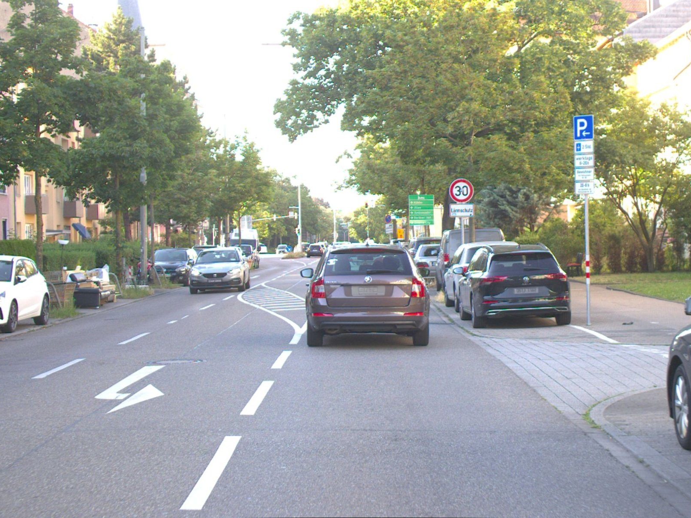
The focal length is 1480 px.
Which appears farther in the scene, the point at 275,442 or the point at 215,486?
the point at 275,442

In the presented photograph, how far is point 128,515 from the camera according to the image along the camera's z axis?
27.4 feet

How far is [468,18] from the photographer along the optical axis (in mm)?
42216

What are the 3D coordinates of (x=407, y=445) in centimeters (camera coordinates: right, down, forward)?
(46, 140, 1115)

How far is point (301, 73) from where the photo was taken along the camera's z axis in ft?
146

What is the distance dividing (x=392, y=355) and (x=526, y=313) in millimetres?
6318

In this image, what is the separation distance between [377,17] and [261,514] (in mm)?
36751

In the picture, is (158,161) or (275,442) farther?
(158,161)

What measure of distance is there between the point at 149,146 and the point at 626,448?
33931 mm

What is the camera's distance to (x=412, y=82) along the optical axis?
37941mm

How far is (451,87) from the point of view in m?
36.0

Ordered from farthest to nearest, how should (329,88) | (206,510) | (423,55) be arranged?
(329,88) > (423,55) > (206,510)

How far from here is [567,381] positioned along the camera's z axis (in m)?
15.9

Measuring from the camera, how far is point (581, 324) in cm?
2635

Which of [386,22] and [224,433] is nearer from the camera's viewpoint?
[224,433]

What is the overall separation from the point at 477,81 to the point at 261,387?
2142 cm

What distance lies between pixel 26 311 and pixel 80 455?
1853 cm

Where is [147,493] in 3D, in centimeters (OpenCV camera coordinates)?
(-121, 142, 901)

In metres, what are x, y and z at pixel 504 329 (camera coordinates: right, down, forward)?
(2.84, 1.24, 26.41)

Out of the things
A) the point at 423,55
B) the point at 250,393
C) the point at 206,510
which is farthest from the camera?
the point at 423,55

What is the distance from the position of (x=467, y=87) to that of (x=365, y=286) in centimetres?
1969

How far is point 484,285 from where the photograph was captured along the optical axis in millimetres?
26606

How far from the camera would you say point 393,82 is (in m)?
37.4
